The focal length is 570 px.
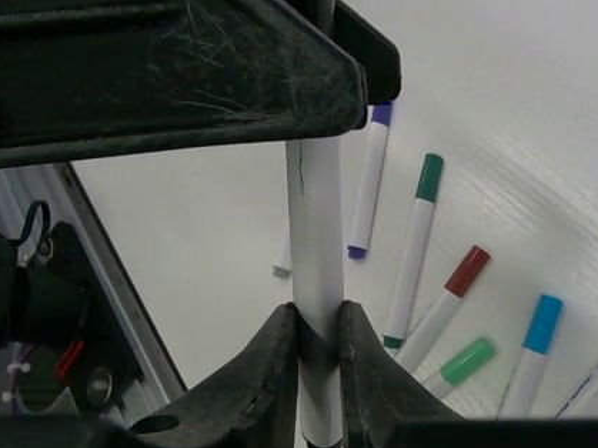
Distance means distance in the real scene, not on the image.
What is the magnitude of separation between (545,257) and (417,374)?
0.321 ft

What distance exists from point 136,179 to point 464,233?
1.038 ft

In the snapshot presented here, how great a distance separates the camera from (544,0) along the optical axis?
0.337 m

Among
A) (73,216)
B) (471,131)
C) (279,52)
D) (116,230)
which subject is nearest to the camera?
(279,52)

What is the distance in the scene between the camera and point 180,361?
42.9 cm

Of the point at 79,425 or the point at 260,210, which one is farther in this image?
the point at 260,210

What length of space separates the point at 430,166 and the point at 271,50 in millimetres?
265

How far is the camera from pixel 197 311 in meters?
0.434

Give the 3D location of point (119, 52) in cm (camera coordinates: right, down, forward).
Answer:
(-3.1, -3.0, 10.2)

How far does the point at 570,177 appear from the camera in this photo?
0.299m

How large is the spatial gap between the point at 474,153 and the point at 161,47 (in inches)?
10.64

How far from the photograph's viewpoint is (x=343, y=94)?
0.314 feet

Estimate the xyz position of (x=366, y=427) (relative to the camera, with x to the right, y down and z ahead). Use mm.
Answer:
(8, 25, 69)

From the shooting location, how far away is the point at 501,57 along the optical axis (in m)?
0.343

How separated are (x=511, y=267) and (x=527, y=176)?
0.176 ft

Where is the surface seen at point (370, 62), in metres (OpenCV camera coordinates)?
(0.017, -0.039, 0.137)

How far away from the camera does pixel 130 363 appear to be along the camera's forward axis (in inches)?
17.74

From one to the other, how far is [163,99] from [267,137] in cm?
2.0

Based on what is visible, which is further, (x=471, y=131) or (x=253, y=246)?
(x=253, y=246)

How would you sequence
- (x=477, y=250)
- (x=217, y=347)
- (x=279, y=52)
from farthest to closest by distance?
(x=217, y=347) > (x=477, y=250) > (x=279, y=52)

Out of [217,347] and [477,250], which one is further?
[217,347]

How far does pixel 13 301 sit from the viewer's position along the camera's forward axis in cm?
43.8

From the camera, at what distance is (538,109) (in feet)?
1.051
